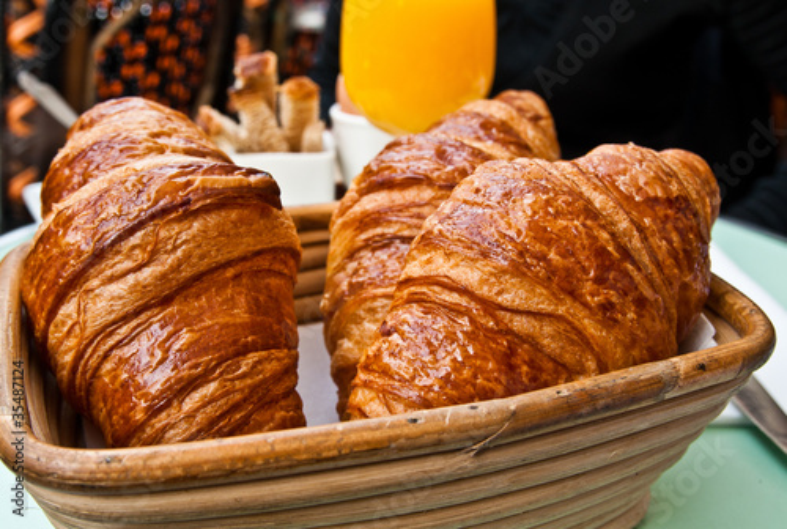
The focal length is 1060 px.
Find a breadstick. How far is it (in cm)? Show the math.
Pixel: (298, 109)
Edge pixels: (293, 151), (302, 76)
Apparent span = √((302 - 293)² + (151 - 76)²) = 76 px
True span ≈ 3.9 cm
Depth = focal length × true span / apparent span = 1060 × 3.9 / 76 = 54.4 cm
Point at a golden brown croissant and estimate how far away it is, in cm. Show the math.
Pixel: (543, 281)
Edge pixels: (354, 381), (716, 189)
Apparent span = √((716 - 354)² + (381 - 189)²) = 410 px
True span ≈ 14.1 cm
Depth = focal length × true span / apparent span = 1060 × 14.1 / 410 = 36.5 cm
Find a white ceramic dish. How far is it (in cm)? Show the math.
Pixel: (298, 172)
Edge pixels: (227, 153), (337, 180)
Apparent span = √((337 - 227)² + (180 - 153)²) = 113 px
True span ≈ 5.8 cm
Depth = focal length × true span / apparent span = 1060 × 5.8 / 113 = 54.4 cm
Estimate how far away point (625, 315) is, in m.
0.366
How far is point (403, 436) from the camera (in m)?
0.322
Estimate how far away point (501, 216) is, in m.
0.367
